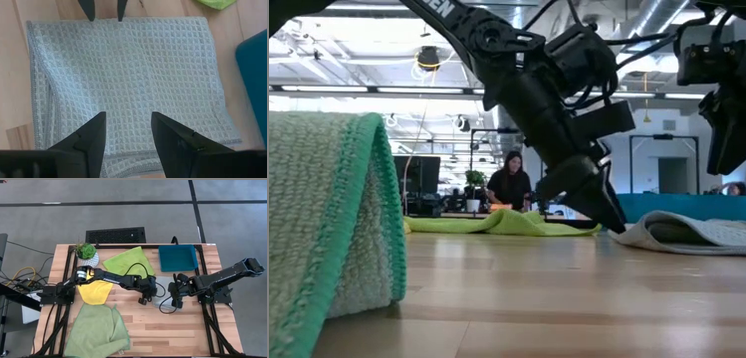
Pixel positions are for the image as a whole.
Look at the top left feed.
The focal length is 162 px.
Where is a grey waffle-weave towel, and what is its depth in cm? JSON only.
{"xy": [127, 74], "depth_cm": 19.2}
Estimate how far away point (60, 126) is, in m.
0.181
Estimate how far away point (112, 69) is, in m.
0.191
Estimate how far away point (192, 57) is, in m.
0.204
